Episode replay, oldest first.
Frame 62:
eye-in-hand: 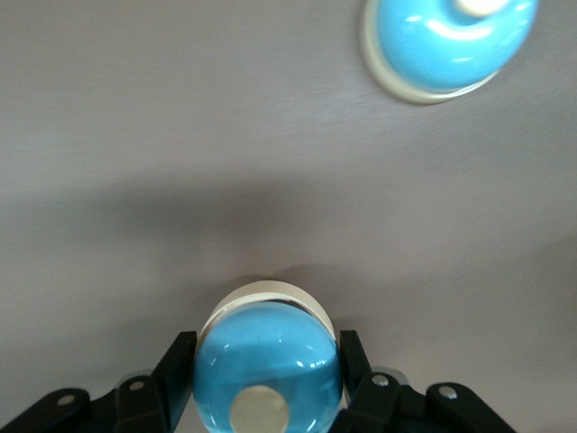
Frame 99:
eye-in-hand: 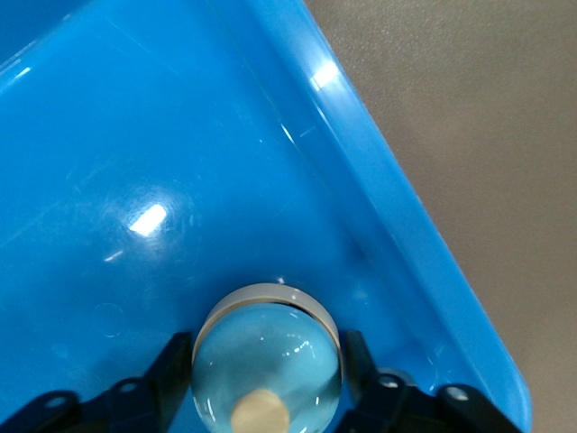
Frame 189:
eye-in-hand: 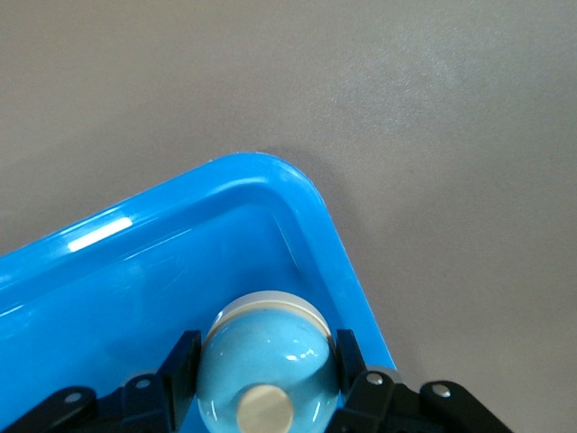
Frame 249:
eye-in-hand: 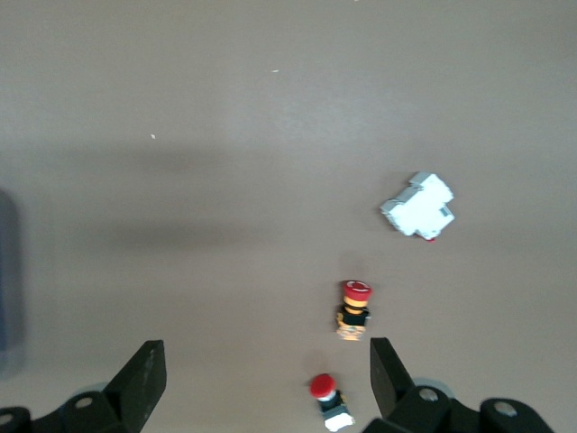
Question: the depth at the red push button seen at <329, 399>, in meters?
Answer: approx. 0.497m

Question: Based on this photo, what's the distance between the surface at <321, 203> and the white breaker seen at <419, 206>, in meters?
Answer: approx. 0.124m

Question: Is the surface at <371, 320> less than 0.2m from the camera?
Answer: no

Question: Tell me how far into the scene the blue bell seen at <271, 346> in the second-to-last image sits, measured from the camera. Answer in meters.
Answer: approx. 0.128m

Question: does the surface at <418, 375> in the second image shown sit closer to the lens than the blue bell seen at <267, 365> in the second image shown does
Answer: no

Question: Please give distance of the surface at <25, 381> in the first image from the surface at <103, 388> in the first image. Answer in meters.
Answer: approx. 0.041m

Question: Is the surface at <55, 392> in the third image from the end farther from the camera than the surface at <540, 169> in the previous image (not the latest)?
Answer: no

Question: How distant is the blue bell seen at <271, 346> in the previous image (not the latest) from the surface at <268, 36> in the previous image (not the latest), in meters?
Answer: approx. 0.151m

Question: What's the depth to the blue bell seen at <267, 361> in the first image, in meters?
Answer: approx. 0.115m

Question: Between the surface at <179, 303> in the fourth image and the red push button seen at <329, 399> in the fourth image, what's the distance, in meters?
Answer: approx. 0.252m

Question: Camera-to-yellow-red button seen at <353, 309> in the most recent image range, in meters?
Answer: approx. 0.470m

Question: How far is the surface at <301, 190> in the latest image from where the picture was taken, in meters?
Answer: approx. 0.455m

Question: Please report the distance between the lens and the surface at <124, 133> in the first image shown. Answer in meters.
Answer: approx. 0.162m

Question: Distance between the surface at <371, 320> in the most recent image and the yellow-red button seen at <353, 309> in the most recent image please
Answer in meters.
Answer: approx. 0.056m

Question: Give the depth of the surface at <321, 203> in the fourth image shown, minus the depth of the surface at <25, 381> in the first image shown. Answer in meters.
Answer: 0.278m

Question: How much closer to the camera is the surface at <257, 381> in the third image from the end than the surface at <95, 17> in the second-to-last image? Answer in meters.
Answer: 0.059m

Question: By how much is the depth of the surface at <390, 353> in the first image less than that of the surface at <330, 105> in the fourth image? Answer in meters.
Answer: 0.252m

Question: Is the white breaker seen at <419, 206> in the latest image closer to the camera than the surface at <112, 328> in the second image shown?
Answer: no

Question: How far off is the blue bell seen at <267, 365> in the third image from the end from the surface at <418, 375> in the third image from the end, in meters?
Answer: approx. 0.071m

